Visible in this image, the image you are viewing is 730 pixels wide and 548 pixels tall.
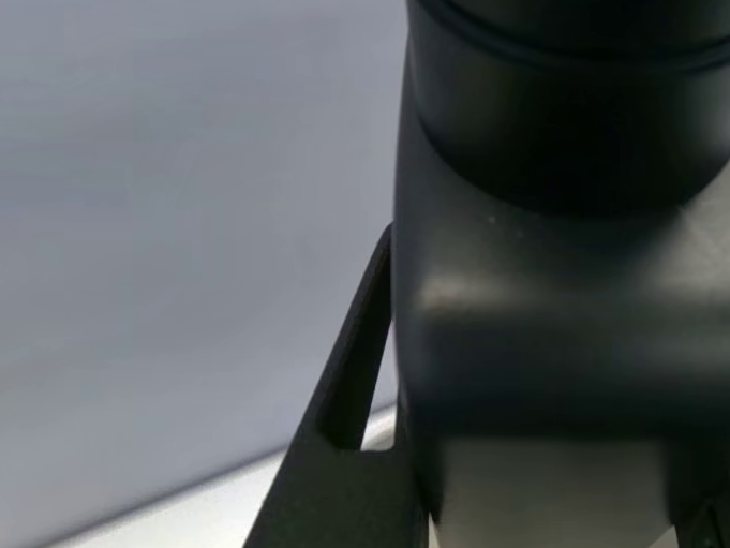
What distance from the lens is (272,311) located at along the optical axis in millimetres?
223

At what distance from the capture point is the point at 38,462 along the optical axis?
229 millimetres

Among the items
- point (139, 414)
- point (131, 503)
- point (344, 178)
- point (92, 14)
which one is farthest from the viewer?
point (131, 503)

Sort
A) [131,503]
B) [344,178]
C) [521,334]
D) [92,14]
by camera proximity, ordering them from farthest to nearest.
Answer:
[131,503] > [344,178] > [92,14] > [521,334]

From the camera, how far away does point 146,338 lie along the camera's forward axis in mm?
210

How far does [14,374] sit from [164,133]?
0.082m

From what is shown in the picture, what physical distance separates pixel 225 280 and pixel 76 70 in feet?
0.240

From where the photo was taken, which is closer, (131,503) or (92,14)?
(92,14)

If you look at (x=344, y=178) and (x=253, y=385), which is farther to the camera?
(x=253, y=385)

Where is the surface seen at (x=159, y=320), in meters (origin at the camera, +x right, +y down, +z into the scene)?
(-0.057, 0.013, 0.208)

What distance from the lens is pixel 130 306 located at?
0.200 meters

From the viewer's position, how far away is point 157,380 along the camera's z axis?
224 mm

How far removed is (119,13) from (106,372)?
10.7cm

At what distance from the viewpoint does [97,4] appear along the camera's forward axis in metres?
0.145

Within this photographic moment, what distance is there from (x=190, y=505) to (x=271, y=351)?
0.267 feet

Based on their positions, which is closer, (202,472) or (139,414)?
(139,414)

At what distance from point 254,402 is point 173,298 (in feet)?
0.204

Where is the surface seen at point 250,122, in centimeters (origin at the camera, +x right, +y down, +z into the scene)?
(-2.8, -3.7, 17.6)

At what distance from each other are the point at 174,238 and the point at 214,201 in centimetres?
1.5

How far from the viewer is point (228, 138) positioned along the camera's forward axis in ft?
0.580

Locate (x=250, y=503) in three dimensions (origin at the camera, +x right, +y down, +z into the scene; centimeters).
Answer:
(-4.2, 8.7, 27.4)

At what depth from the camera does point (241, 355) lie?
0.759 feet

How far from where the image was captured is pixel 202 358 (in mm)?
225
